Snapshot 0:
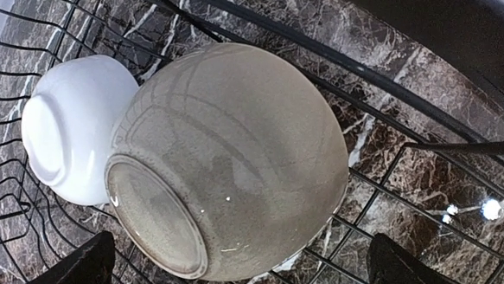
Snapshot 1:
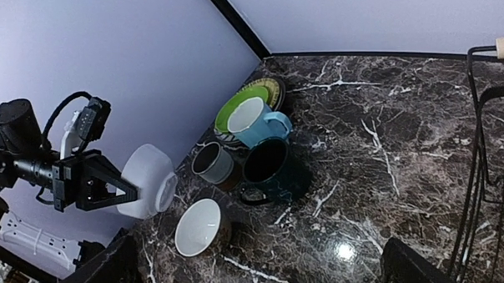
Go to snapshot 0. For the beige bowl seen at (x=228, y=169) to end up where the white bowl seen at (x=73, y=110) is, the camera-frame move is 9.2 centimeters to the left, 1.7 centimeters up and 5.8 centimeters forward.
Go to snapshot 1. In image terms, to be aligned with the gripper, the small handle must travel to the left.
